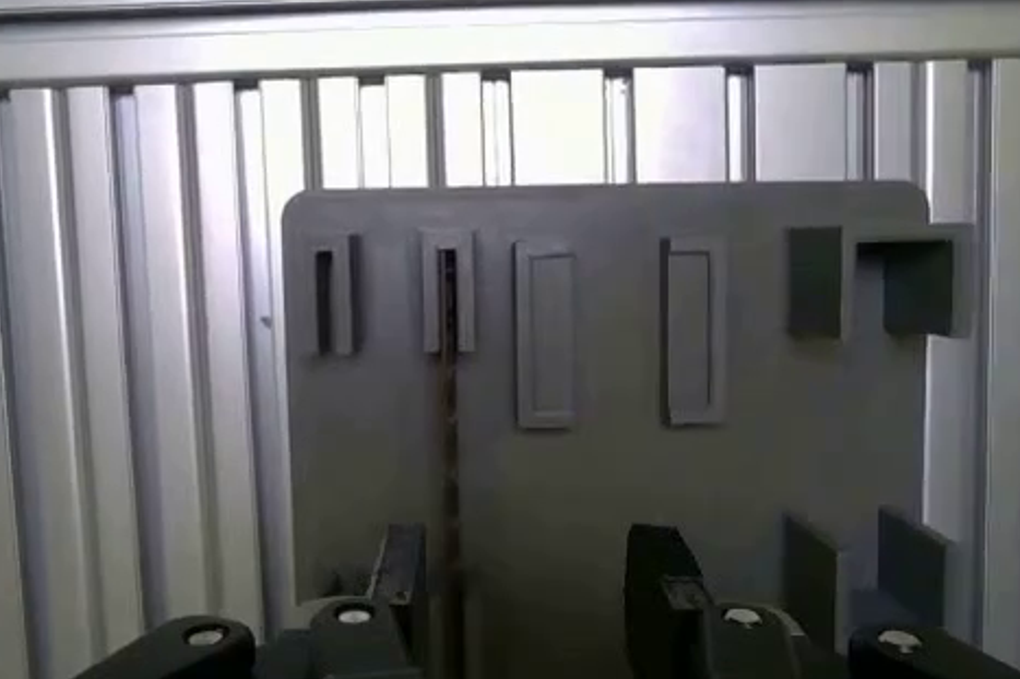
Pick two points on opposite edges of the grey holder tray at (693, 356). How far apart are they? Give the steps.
Real size ≈ 20.5 cm
Opposite edges: (292, 485), (919, 474)
Apparent size = √((919 − 292)² + (485 − 474)²) = 627 px
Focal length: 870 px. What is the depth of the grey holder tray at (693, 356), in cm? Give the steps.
Depth = focal length × real size ÷ apparent size = 870 × 20.5 ÷ 627 = 28.4 cm
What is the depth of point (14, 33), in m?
0.274
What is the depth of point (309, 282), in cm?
25.3
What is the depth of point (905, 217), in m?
0.275
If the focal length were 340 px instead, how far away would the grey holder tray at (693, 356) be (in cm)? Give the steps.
Depth = focal length × real size ÷ apparent size = 340 × 20.5 ÷ 627 = 11.1 cm
